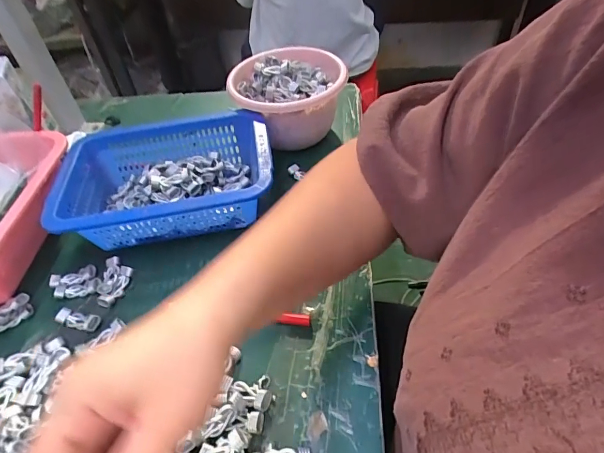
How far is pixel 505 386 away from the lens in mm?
172

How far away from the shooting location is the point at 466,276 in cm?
21.2

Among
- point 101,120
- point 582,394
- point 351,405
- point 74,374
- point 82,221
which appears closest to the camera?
point 582,394

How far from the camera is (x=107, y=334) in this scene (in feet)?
1.192

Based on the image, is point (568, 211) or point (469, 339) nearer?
point (568, 211)

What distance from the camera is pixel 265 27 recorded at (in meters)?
0.911

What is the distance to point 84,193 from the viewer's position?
0.427 metres

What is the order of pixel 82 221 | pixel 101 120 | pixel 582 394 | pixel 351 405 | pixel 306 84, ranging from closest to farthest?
pixel 582 394 → pixel 351 405 → pixel 82 221 → pixel 306 84 → pixel 101 120

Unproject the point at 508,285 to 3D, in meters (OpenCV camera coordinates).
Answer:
(0.095, 0.027, 0.182)

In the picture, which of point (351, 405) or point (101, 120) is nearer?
point (351, 405)

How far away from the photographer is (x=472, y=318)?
7.64 inches

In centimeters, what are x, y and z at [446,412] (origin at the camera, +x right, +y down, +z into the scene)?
(6.9, 9.0, 19.0)

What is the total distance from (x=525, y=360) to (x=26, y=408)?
36.2 cm

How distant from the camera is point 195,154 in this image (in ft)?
1.573

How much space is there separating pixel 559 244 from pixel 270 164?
0.279 meters

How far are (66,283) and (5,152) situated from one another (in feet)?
0.583

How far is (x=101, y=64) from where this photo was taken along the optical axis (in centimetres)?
149.9

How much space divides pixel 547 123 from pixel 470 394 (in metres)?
0.130

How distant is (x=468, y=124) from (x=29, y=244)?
1.375ft

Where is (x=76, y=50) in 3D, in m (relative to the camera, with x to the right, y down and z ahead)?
(-0.919, -0.719, 1.613)

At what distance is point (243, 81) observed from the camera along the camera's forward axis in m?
0.492

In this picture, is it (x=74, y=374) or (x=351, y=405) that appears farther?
(x=351, y=405)

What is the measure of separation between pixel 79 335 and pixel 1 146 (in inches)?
9.72
